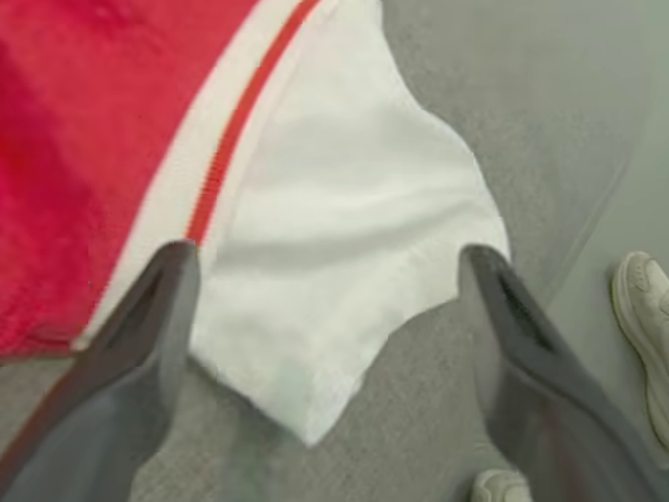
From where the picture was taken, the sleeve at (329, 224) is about 7in away.
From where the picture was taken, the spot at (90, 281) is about 5in away.
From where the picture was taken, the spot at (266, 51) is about 6in away.
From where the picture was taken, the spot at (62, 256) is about 5in away.
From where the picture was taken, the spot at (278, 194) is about 6in away.
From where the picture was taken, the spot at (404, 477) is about 8in away.
